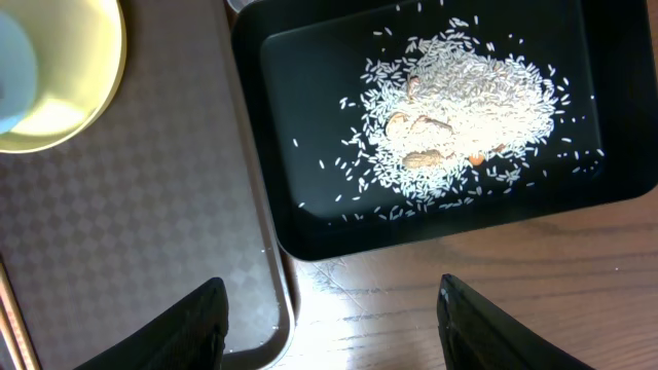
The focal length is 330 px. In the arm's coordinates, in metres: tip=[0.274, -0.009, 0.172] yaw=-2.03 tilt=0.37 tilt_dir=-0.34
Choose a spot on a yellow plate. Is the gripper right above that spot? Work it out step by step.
Yellow plate: pixel (74, 29)
Where the gripper would land: (337, 212)
Offset right in the picture ≈ -0.218 m
Offset up in the picture ≈ 0.150 m
Picture right, in the arm's axes = (cos(yaw), sin(yaw)) = (cos(-2.03), sin(-2.03)) = (-0.443, -0.896)
Picture up, in the arm's axes = (-sin(yaw), cos(yaw)) = (0.896, -0.443)
Move = offset right × picture right + offset up × picture up = -0.218 × (-0.443, -0.896) + 0.150 × (0.896, -0.443) = (0.231, 0.129) m
New position = tip + move = (0.274, -0.009) + (0.231, 0.129) = (0.505, 0.120) m
Distance to move = √(0.231² + 0.129²) = 0.265 m
Lined up (within 0.02 m)? 0.265 ≥ 0.02, so no
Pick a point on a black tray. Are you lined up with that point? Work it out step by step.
Black tray: pixel (304, 42)
Where the gripper would land: (337, 212)
Offset right in the picture ≈ -0.027 m
Offset up in the picture ≈ 0.136 m
Picture right, in the arm's axes = (cos(yaw), sin(yaw)) = (cos(-2.03), sin(-2.03)) = (-0.443, -0.896)
Picture up, in the arm's axes = (-sin(yaw), cos(yaw)) = (0.896, -0.443)
Move = offset right × picture right + offset up × picture up = -0.027 × (-0.443, -0.896) + 0.136 × (0.896, -0.443) = (0.134, -0.036) m
New position = tip + move = (0.274, -0.009) + (0.134, -0.036) = (0.408, -0.045) m
Distance to move = √(0.134² + (-0.036)²) = 0.139 m
Lined up (within 0.02 m)? 0.139 ≥ 0.02, so no
